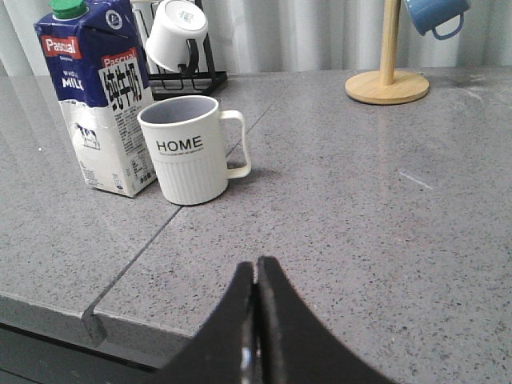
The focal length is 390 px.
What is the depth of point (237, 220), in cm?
39.2
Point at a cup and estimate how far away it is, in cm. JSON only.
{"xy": [182, 132], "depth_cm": 37.6}
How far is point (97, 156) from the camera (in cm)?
43.4
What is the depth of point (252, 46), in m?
0.803
